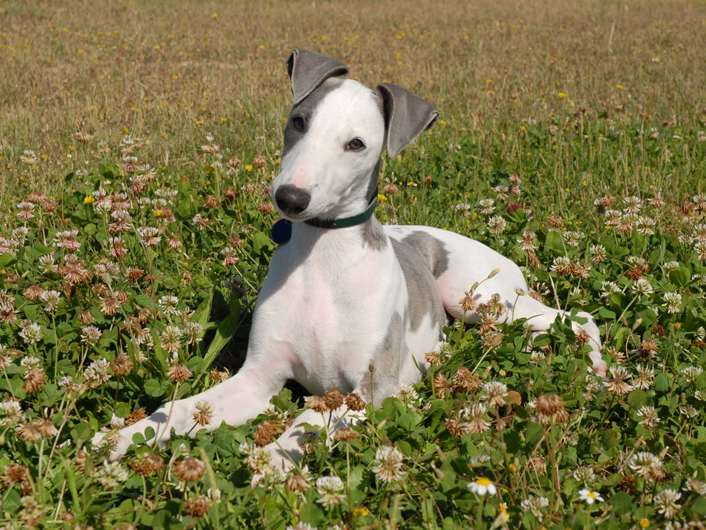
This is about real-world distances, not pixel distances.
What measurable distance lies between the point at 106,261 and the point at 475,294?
235cm

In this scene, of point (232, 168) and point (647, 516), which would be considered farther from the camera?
point (232, 168)

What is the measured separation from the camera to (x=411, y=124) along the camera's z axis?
11.5ft

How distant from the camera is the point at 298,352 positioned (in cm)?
348

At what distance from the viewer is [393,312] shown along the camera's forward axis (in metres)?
3.59

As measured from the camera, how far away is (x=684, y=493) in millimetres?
2729

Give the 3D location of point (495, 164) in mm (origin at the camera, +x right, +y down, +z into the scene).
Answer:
(1429, -1006, 6991)

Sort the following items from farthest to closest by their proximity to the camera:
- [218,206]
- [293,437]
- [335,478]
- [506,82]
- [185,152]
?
[506,82] > [185,152] > [218,206] > [293,437] > [335,478]

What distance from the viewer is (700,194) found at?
565cm

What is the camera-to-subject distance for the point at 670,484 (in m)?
2.73

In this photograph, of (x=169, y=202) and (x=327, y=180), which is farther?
(x=169, y=202)

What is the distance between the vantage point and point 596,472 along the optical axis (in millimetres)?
3021

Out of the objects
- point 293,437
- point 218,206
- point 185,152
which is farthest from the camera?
point 185,152

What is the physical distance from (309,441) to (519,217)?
3247mm

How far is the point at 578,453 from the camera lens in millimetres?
3120

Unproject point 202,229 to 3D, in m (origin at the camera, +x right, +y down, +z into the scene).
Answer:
(-1.12, -0.27, 5.17)

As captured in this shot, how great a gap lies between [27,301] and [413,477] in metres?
2.41

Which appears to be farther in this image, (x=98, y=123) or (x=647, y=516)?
(x=98, y=123)

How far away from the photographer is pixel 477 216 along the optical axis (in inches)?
228

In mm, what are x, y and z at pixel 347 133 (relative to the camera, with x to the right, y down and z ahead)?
(-28, -615, 3266)

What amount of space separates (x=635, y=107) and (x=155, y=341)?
24.4 feet

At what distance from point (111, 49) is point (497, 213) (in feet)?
30.1

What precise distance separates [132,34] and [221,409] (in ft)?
40.3
